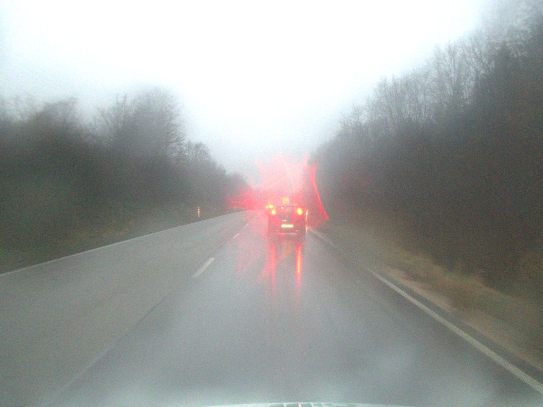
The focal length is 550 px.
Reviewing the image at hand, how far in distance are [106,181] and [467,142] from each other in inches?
902

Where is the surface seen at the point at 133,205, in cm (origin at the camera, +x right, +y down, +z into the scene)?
(-956, 11, 3809)

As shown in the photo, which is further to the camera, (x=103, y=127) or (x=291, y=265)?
(x=103, y=127)

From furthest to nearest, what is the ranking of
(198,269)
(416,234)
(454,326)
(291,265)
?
(416,234) > (291,265) > (198,269) > (454,326)

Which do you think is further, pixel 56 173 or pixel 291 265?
pixel 56 173

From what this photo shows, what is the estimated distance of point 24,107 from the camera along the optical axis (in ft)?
78.3

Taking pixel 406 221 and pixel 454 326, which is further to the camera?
pixel 406 221

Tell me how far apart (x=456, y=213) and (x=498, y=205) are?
598cm

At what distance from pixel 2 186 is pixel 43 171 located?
3036 mm

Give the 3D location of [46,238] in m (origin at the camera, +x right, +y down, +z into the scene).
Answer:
(-8.29, 1.23, 20.39)

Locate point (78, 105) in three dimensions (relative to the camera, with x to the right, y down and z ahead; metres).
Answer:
(-12.10, -5.86, 34.63)

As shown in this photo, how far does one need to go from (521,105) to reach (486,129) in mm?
23752

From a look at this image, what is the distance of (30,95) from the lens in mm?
24487

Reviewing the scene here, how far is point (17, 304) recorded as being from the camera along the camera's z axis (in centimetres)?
816

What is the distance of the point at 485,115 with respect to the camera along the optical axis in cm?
1812

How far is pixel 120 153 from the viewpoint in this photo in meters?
39.7

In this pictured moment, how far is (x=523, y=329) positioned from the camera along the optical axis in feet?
23.3

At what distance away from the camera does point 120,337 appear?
20.5ft

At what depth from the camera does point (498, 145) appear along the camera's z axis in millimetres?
17812

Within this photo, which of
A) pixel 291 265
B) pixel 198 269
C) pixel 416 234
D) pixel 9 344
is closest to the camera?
pixel 9 344

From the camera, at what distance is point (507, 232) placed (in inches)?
620

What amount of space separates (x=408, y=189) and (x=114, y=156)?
2045 cm

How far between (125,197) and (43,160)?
15.8 m
